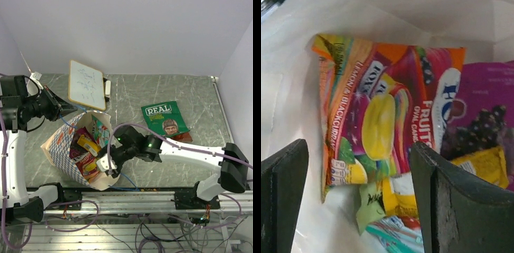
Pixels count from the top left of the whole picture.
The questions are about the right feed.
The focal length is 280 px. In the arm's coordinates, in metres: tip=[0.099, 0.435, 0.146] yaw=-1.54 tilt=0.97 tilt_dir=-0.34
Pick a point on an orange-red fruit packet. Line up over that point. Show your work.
Orange-red fruit packet: at (382, 111)
Going straight down, the gripper lands at: (328, 135)
Offset right in the picture ~ 0.043 m
Offset up in the picture ~ 0.018 m
Picture right, in the arm's axes = (cos(yaw), sin(yaw)) = (cos(-1.54), sin(-1.54)) = (0.031, -1.000)
Picture up, in the arm's axes = (-sin(yaw), cos(yaw)) = (1.000, 0.031)
Move = offset right * picture right + offset up * picture up = 0.043 * (0.031, -1.000) + 0.018 * (1.000, 0.031) = (0.019, -0.042) m
Goal = tip + move = (0.099, 0.435) + (0.019, -0.042) = (0.118, 0.393) m
Length of the move = sqrt(0.019**2 + (-0.042)**2) = 0.046 m
Lined up already (within 0.02 m)? 0.046 >= 0.02, so no
